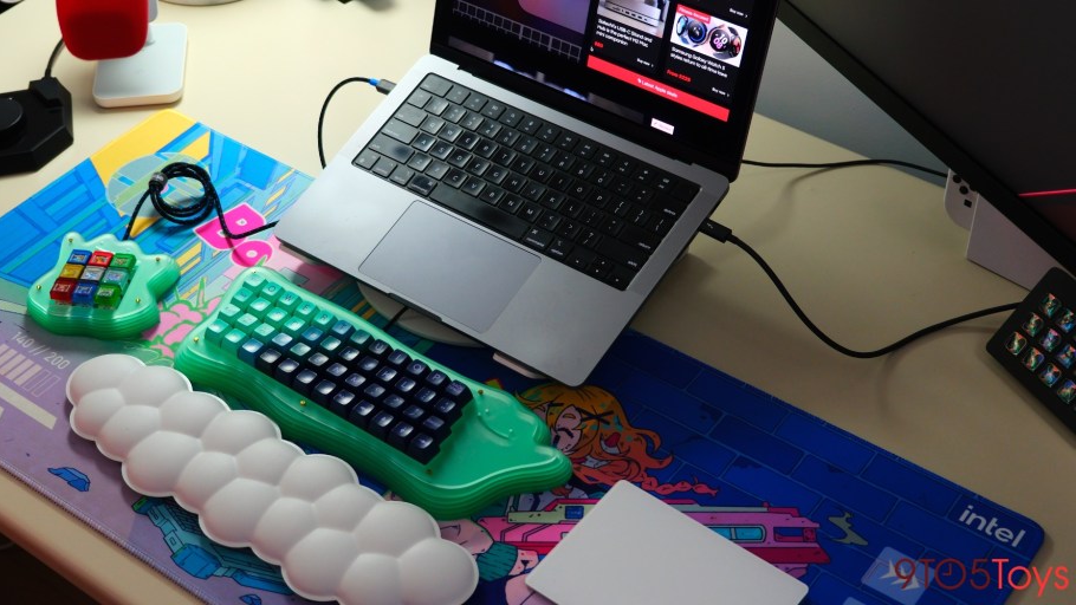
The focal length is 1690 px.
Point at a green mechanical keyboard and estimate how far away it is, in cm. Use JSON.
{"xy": [368, 398], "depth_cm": 134.1}
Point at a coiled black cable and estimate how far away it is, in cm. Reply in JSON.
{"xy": [188, 207], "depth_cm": 151.4}
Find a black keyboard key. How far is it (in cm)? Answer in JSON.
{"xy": [479, 210], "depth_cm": 145.7}
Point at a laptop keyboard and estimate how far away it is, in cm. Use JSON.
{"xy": [529, 181], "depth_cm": 146.4}
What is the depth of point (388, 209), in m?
1.470
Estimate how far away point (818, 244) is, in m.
1.510
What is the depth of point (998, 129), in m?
1.338
